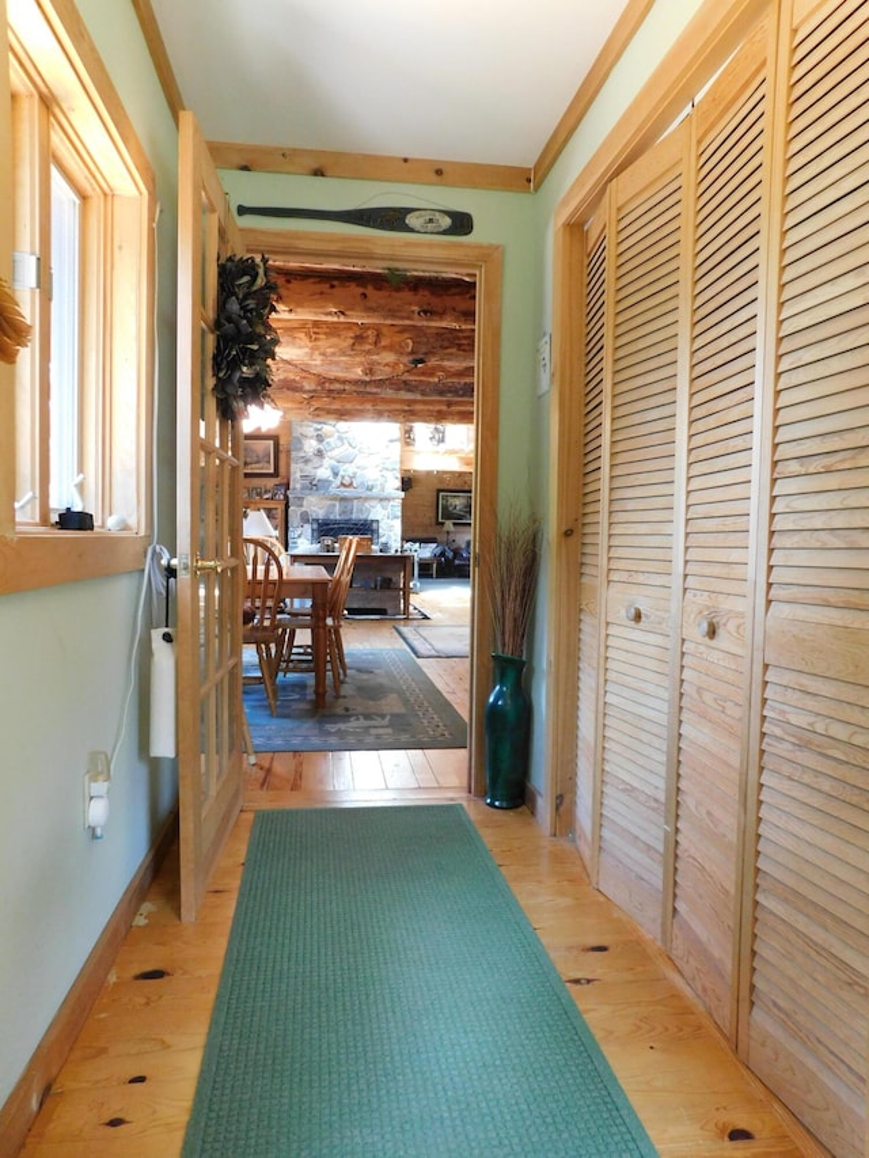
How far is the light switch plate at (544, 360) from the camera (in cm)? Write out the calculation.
Edge pixels: (544, 334), (544, 395)
Real span: about 21.9 cm
Span in the image = 395 - 334 = 61 px
Focal length: about 680 px
Depth = focal length * real span / span in the image = 680 * 21.9 / 61 = 244.1 cm
